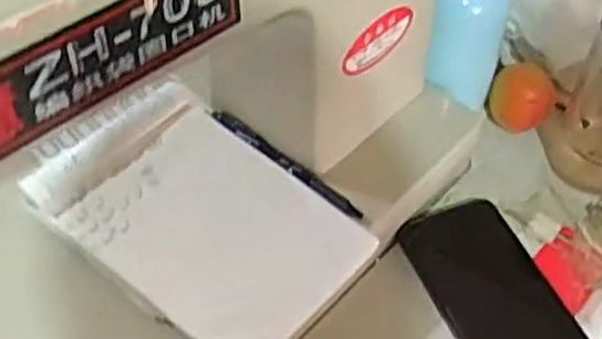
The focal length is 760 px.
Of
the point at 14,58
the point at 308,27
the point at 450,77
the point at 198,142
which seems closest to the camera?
the point at 14,58

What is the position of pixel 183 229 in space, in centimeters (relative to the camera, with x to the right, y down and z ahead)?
(-7.4, 3.8, 48.7)

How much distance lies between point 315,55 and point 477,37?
7.30 inches

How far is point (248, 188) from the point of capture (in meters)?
0.51

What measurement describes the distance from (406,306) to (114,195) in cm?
20.6

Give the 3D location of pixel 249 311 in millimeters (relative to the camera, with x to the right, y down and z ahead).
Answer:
(-30, 83, 451)

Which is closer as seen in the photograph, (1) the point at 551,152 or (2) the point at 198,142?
(2) the point at 198,142

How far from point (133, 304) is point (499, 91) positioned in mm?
342

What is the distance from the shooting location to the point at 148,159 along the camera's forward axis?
522 millimetres

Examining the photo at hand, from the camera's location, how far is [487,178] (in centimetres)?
58.9

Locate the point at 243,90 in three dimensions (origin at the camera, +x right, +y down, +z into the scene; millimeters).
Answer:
(-40, -55, 527)

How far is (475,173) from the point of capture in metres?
0.60

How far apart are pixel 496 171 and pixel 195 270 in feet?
0.85

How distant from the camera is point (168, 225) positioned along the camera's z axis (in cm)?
48.8

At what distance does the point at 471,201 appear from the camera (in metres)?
0.57

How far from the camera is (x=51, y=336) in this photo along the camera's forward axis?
44.4 centimetres

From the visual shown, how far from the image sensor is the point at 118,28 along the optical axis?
1.051ft

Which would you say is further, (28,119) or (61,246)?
(61,246)

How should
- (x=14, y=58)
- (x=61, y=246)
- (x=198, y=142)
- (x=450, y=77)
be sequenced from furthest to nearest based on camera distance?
(x=450, y=77), (x=198, y=142), (x=61, y=246), (x=14, y=58)

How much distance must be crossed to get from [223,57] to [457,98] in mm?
196

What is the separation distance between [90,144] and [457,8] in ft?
0.91

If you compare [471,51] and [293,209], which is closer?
[293,209]

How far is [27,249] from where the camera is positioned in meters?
0.48
